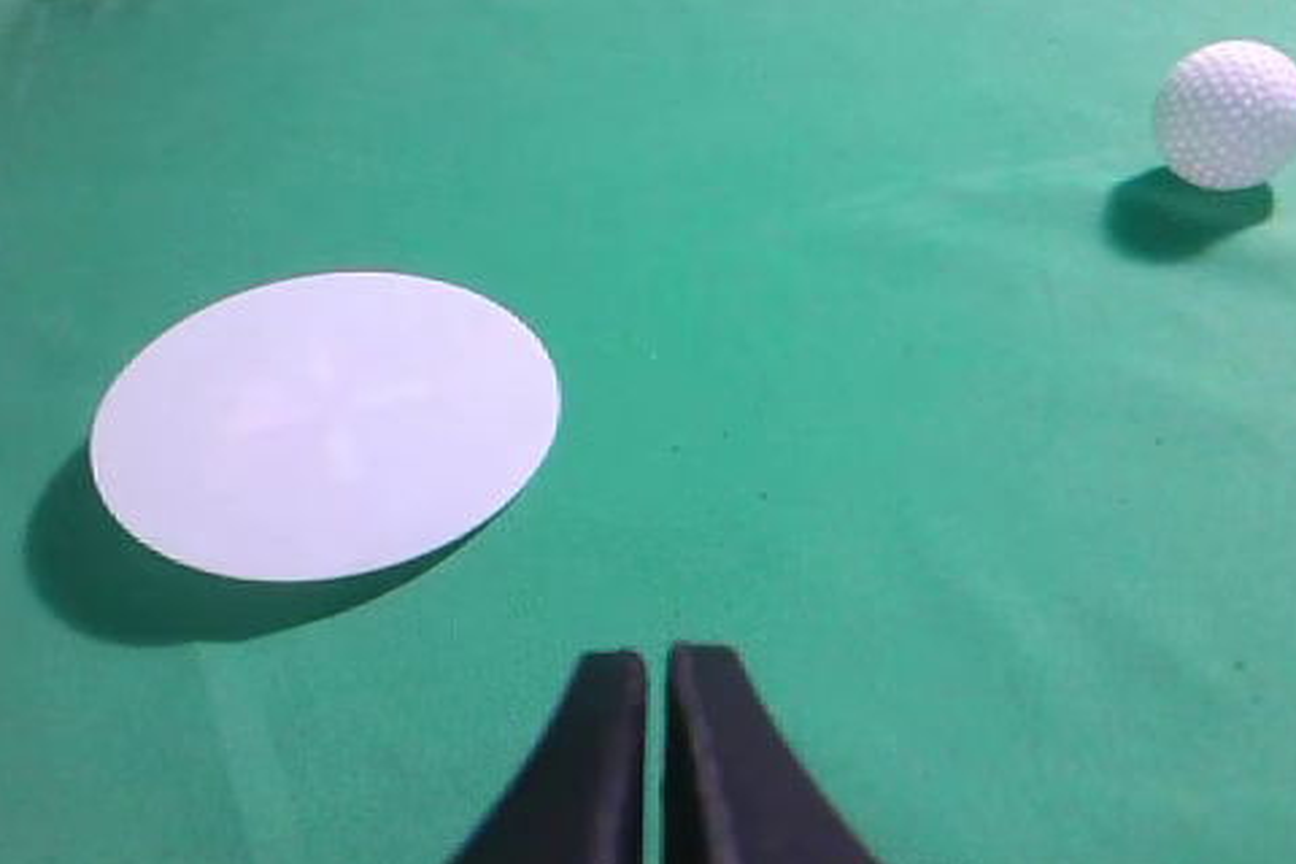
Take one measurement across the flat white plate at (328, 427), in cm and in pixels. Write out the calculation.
Real size: about 11.9 cm
Opposite edges: (93, 426), (557, 426)
Apparent size = 557 - 93 = 464 px
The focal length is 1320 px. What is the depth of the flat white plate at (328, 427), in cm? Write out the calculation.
Depth = focal length * real size / apparent size = 1320 * 11.9 / 464 = 33.9 cm
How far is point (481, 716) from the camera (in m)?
0.274
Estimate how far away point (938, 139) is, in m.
0.418
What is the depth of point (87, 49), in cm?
57.8
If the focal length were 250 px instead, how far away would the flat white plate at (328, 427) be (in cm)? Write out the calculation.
Depth = focal length * real size / apparent size = 250 * 11.9 / 464 = 6.4 cm
